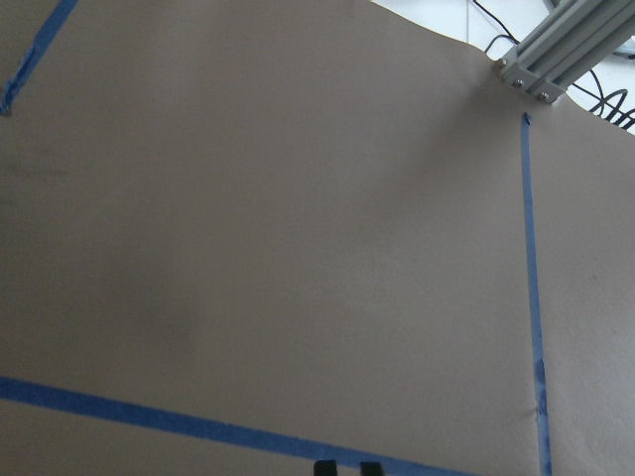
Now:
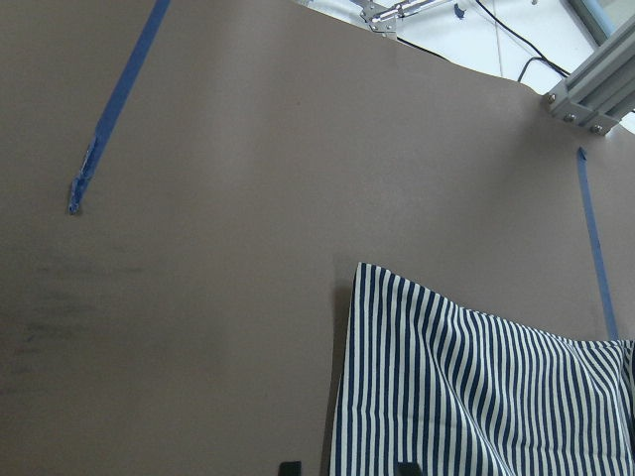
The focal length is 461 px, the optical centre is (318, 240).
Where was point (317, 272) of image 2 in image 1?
[248, 197]
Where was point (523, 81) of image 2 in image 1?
[488, 56]
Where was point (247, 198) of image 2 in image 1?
[184, 121]
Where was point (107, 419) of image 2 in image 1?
[18, 308]
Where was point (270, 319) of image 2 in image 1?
[194, 235]
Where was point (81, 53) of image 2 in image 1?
out of view
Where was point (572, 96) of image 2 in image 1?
[521, 61]
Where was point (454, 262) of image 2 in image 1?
[387, 203]
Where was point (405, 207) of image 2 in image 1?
[344, 148]
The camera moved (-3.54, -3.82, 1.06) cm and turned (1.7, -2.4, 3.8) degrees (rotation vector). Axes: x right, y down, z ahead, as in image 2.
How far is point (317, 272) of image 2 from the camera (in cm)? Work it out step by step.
Same point in image 1: (248, 197)
Lens distortion: small
Without the rotation = (248, 197) rotated by (-1.7, 2.4, -3.8) degrees = (266, 215)
Parallax in y = 215 - 272 = -57 px
Pixels from centre = 215 - 240 = -25 px
Depth = (focal length * move down - pixels from centre * move ahead) / parallax = (461 * (-3.82) - (-25) * 1.06) / (-57) = (-1761.02 - (-26.5)) / (-57) = -1734.52 / (-57) = 30.4 cm
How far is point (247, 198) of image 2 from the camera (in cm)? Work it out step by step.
Same point in image 1: (184, 121)
Lens distortion: small
Without the rotation = (184, 121) rotated by (-1.7, 2.4, -3.8) degrees = (199, 145)
Parallax in y = 145 - 198 = -53 px
Pixels from centre = 145 - 240 = -95 px
Depth = (focal length * move down - pixels from centre * move ahead) / parallax = (461 * (-3.82) - (-95) * 1.06) / (-53) = (-1761.02 - (-100.7)) / (-53) = -1660.32 / (-53) = 31.3 cm
